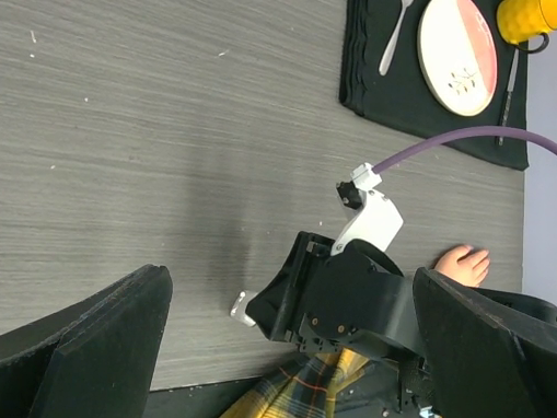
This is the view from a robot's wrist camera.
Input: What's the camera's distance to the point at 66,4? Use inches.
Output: The point at 66,4 sits about 16.4 inches away.
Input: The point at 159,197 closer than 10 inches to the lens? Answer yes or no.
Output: No.
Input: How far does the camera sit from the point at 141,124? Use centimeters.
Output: The point at 141,124 sits about 44.8 centimeters away.
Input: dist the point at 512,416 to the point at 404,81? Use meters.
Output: Best guess: 0.632 meters.
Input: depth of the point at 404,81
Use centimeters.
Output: Estimated at 64.7 centimeters.
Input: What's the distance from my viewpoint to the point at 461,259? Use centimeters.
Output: That's 69.6 centimeters.
